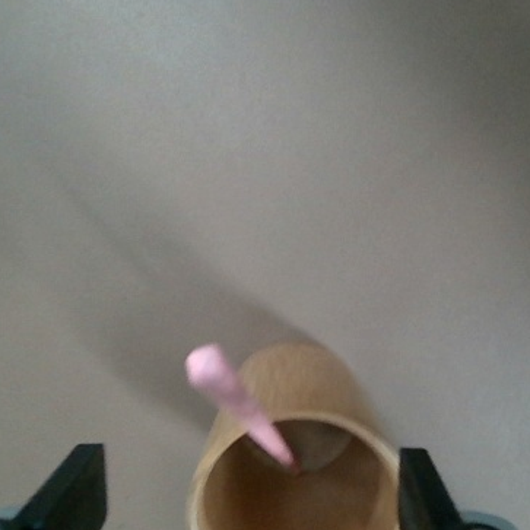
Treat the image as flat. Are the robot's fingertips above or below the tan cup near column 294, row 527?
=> The robot's fingertips appear above the tan cup near column 294, row 527 in the image.
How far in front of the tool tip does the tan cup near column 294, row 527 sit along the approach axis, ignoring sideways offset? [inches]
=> 3.5 in or so.
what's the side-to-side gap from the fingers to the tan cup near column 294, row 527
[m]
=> From here, 0.012 m to the right.
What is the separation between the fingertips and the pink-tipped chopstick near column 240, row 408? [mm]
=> Estimated at 28 mm.
